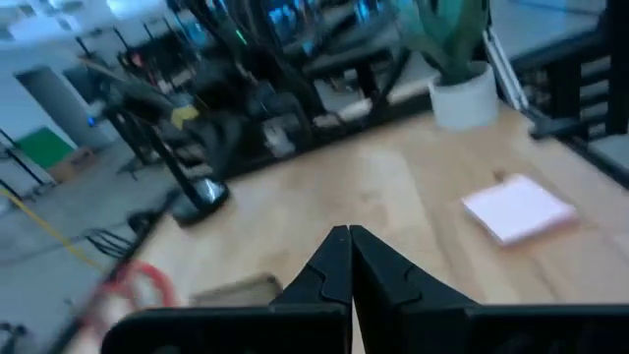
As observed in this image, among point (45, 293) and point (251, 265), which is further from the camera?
point (45, 293)

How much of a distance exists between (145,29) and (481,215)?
5346mm

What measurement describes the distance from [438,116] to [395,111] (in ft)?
0.38

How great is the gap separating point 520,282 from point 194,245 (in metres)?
0.49

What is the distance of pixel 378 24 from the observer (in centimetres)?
111.9

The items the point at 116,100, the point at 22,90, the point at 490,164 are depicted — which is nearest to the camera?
the point at 490,164

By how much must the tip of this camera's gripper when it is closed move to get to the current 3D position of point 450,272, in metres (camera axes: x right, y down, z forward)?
(0.121, 0.072, 0.203)

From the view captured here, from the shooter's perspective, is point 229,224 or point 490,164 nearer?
point 490,164

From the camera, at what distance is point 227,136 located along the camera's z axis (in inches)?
14.82

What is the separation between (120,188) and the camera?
4.16 meters

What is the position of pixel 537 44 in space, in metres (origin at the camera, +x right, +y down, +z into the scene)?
(0.429, -0.265, 0.614)

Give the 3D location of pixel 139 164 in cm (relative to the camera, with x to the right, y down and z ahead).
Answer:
(-257.7, -22.8, 457.8)

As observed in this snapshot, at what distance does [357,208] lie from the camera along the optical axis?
0.46 meters

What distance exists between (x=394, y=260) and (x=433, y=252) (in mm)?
291

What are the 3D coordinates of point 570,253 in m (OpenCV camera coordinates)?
(0.225, 0.065, 0.279)

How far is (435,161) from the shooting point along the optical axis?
1.548ft

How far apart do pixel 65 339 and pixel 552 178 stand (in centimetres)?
69.8

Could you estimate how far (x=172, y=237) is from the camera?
61.5 cm

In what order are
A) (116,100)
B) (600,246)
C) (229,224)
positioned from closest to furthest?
(600,246) → (116,100) → (229,224)

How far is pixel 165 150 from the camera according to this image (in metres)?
0.64

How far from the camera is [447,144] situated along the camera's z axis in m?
0.50

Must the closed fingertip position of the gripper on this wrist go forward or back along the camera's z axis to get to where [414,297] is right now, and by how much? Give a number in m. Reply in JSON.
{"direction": "back", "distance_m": 0.050}

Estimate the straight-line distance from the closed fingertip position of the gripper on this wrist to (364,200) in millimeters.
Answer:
362

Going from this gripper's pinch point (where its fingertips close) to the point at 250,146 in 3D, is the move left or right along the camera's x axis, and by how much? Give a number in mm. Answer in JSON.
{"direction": "left", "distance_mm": 92}

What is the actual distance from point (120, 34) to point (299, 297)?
18.003 ft

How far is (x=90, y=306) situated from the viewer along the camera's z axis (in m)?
0.52

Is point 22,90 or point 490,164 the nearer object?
point 490,164
